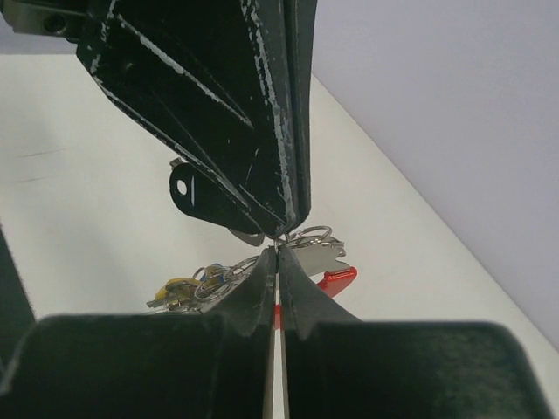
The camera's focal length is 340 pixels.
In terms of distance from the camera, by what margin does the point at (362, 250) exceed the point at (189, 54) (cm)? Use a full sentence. Along the viewing axis, the point at (362, 250) lies beyond the point at (189, 54) by 48.1cm.
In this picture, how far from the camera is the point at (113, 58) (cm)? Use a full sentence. The z-distance from the camera to the point at (113, 58) is 10.9cm.
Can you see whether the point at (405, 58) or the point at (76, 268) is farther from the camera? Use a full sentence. In terms of distance to the camera, between the point at (405, 58) and the point at (76, 268) the larger belongs to the point at (405, 58).
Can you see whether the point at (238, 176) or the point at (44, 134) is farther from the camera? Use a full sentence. Depth comparison of the point at (238, 176) and the point at (44, 134): the farther is the point at (44, 134).
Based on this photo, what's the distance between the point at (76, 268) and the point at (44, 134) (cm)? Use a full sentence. The straight-line distance between the point at (76, 268) and the point at (44, 134) is 21.5cm.
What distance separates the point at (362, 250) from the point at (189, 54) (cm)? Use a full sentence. From the point at (362, 250) to the point at (189, 54) it is 52.1cm.
